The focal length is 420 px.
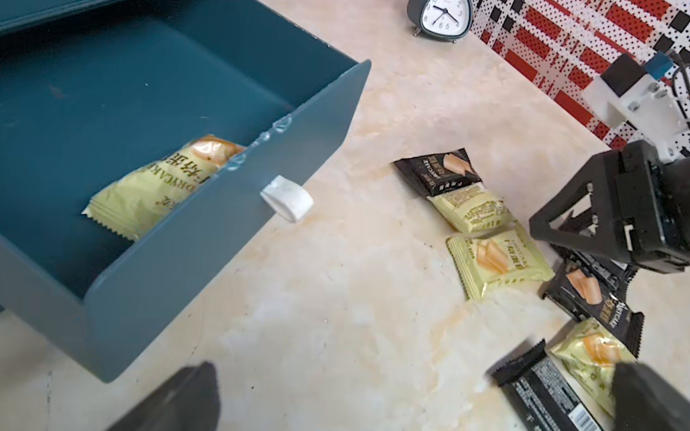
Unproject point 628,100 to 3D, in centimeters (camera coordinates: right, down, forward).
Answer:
(21.3, -7.9, 28.5)

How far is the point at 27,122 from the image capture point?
0.804 ft

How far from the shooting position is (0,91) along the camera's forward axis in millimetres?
251

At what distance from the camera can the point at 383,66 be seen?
1.738 ft

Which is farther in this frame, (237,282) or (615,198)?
(237,282)

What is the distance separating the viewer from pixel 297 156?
23.5cm

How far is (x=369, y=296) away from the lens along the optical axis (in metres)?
0.328

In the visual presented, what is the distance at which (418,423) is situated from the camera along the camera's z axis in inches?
11.11

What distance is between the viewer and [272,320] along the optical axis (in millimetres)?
303

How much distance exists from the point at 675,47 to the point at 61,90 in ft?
2.156

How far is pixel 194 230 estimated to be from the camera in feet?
0.578

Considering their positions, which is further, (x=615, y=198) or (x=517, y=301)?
(x=517, y=301)

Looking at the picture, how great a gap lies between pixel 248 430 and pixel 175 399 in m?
0.183

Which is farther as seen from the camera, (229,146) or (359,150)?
(359,150)

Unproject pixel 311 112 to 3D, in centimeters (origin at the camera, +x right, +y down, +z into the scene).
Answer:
(-1.6, -5.0, 21.8)

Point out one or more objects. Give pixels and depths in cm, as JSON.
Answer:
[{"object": "open drawer", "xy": [218, 244], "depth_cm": 20.7}]

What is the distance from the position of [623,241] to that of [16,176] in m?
0.335

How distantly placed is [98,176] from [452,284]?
0.823 ft
